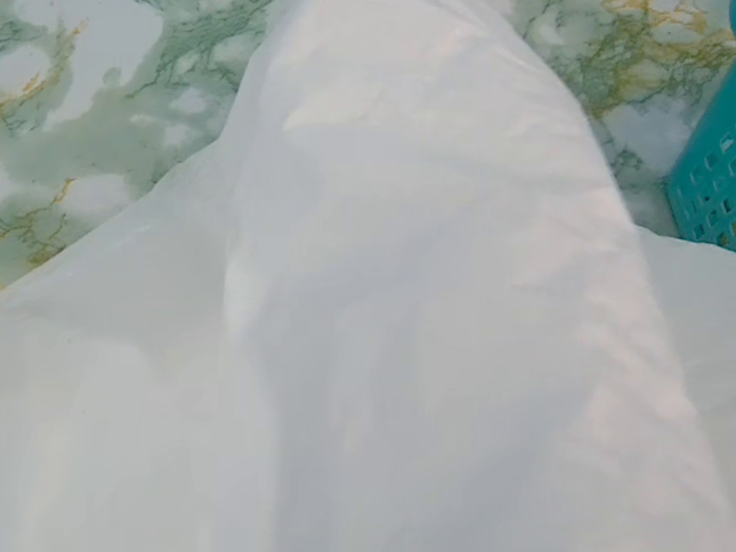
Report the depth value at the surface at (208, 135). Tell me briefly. The depth of the surface at (208, 135) is 35.1 cm.
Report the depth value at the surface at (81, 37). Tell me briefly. The depth of the surface at (81, 37) is 34.8 cm.
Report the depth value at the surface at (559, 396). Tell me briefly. The depth of the surface at (559, 396) is 7.5 cm.
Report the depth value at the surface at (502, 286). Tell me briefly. The depth of the surface at (502, 286) is 8.2 cm.
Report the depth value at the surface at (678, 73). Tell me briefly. The depth of the surface at (678, 73) is 45.9 cm.
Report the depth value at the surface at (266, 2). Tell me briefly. The depth of the surface at (266, 2) is 38.9 cm.
